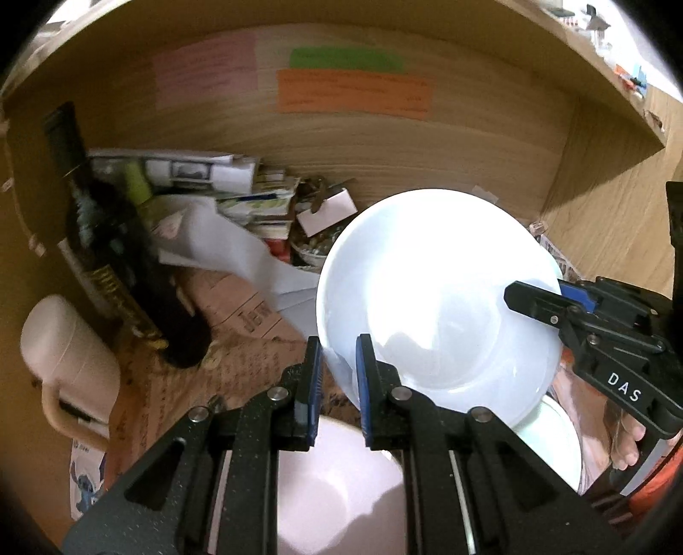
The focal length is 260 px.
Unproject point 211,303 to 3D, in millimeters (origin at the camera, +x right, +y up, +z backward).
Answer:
(-135, -29, -248)

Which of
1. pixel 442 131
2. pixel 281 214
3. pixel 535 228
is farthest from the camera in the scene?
pixel 535 228

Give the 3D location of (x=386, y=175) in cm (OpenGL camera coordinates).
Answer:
(6.6, 14.6, -36.0)

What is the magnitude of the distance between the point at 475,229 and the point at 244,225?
0.217 m

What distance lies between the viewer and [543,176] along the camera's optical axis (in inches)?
14.09

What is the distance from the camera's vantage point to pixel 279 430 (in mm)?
65

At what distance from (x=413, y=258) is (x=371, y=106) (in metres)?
0.247

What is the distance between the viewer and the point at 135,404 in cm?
19.5

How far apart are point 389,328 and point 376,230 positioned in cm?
5.6

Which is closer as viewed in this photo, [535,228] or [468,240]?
[468,240]

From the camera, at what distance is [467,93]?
0.269 metres

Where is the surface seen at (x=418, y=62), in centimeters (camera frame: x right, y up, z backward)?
(9.8, 27.1, -24.2)

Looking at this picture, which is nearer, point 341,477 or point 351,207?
point 341,477

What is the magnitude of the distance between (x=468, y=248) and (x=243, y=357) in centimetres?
23.1

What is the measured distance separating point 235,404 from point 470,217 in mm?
249

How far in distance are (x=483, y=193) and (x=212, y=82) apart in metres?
0.445

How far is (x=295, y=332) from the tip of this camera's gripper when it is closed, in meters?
0.156

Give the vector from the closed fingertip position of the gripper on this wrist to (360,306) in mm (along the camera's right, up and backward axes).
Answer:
(11, 18, -12)

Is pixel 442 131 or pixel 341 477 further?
pixel 442 131

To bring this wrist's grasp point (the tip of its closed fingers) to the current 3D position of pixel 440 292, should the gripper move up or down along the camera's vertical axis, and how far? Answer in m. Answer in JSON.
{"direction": "up", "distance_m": 0.024}

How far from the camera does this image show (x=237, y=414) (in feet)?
0.231

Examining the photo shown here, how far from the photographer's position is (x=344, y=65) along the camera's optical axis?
0.245 metres

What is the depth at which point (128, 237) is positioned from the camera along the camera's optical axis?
0.499 ft

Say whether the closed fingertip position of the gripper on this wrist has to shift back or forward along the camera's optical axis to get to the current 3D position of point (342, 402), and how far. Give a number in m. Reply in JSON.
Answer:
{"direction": "forward", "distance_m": 0.096}

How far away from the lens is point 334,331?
0.403 ft

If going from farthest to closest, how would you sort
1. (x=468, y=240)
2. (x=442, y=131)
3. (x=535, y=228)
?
(x=535, y=228), (x=442, y=131), (x=468, y=240)

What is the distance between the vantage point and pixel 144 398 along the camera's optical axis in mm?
208
